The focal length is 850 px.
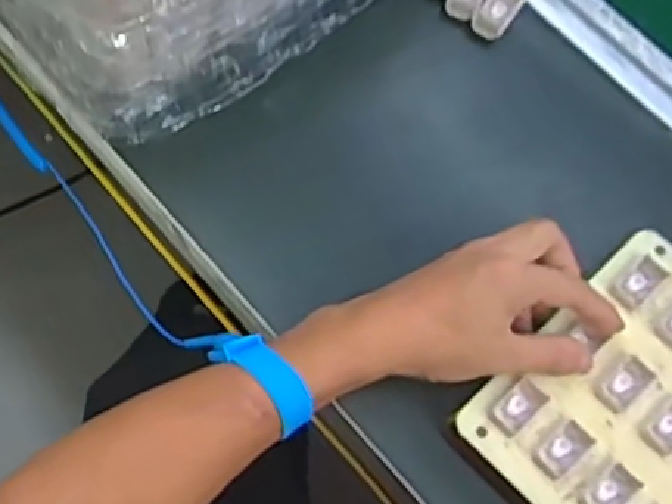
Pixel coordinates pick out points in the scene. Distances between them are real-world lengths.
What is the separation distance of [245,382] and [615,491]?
0.217 m

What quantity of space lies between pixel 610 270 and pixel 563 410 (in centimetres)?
9.4

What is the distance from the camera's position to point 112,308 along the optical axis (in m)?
1.225

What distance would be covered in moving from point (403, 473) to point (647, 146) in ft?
0.961

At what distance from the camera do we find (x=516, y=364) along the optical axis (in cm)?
51.5

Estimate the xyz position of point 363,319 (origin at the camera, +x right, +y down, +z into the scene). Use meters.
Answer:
(0.011, 0.038, 0.495)

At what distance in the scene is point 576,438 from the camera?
52.6 cm

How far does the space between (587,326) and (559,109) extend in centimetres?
18.6

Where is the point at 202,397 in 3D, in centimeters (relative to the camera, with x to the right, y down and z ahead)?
(-7.1, 7.7, 44.4)

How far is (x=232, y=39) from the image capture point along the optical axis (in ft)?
1.757

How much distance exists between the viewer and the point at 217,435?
1.415ft

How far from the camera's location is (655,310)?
1.849ft

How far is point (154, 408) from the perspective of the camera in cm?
43.4

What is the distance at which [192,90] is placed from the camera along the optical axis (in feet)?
1.818

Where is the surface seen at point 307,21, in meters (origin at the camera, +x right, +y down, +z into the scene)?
(-0.024, -0.154, 0.586)

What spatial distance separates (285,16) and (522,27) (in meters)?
0.171

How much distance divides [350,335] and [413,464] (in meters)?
0.095

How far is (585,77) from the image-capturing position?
0.648 meters
